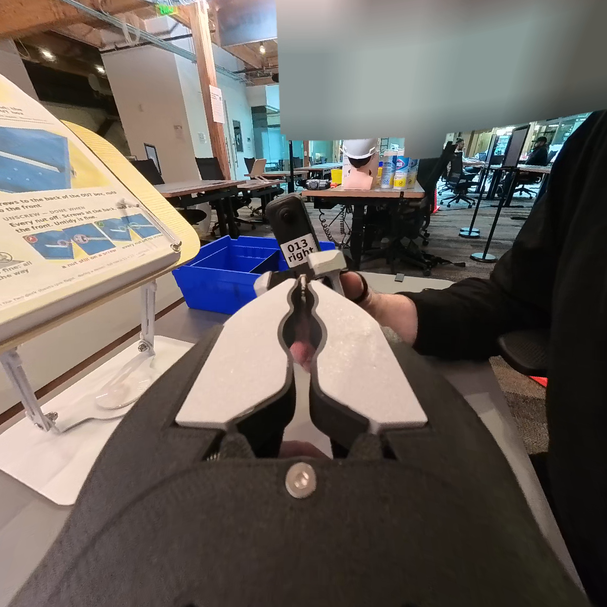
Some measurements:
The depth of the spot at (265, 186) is 11.1 ft.
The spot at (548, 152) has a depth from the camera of 15.5 ft.
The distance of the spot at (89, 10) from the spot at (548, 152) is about 25.2 ft.
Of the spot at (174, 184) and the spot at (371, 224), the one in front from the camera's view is the spot at (371, 224).
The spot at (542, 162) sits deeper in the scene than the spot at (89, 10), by 4.1 ft.
